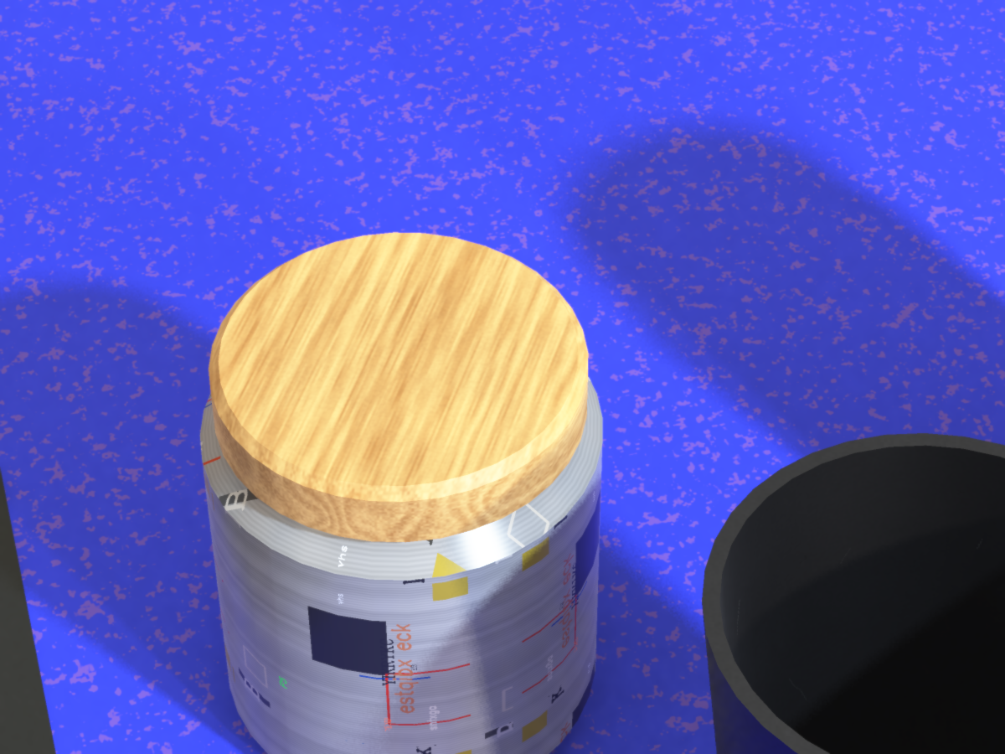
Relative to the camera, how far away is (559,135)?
2.312 ft

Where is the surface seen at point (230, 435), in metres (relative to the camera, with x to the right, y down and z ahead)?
(-0.050, 0.011, 0.501)

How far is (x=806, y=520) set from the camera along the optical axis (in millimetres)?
481

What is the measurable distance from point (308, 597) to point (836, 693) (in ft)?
0.331

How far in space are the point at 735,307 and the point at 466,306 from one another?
5.95 inches

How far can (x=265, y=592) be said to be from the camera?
51.7cm

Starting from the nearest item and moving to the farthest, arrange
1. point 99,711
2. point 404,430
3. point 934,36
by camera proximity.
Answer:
point 404,430 → point 99,711 → point 934,36

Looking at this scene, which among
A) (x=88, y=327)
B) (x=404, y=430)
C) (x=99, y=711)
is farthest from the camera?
(x=88, y=327)

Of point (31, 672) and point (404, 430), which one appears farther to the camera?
point (31, 672)

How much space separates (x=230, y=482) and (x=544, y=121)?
223 mm

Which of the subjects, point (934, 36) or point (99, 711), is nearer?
point (99, 711)

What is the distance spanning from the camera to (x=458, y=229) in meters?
0.679

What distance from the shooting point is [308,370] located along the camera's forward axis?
510 millimetres

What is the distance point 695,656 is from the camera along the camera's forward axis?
22.97 inches

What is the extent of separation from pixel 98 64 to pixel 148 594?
0.187 metres

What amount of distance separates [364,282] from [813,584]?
0.105 m

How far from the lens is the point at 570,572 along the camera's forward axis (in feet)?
1.724

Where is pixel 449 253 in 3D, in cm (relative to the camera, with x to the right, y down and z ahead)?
(-1.0, -2.4, 53.2)

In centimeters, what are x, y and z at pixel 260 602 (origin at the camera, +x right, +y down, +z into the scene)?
(-4.6, 4.3, 52.1)

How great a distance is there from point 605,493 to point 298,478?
5.45 inches

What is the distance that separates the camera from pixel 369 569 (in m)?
0.500

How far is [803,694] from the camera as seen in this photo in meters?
0.509

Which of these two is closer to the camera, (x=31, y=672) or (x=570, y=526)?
(x=570, y=526)
